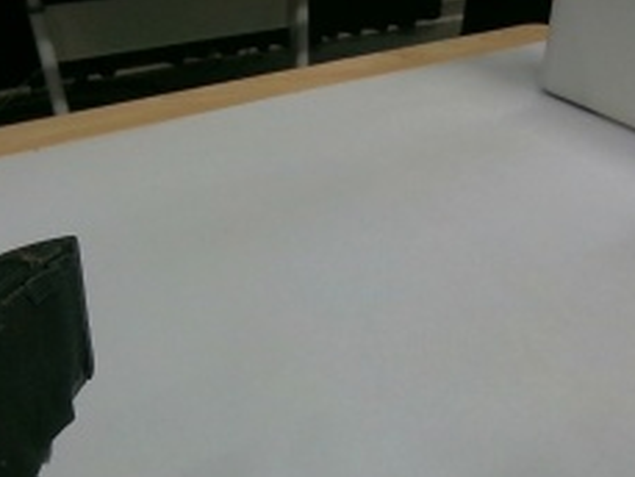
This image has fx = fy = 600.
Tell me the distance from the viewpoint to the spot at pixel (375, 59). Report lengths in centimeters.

60.6

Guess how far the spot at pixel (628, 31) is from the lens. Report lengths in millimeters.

408

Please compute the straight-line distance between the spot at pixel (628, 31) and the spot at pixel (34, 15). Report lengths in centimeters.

148.0

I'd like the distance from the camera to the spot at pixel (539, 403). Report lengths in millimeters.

231

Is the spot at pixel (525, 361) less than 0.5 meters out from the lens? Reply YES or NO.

YES

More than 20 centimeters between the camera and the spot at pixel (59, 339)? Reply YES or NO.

NO

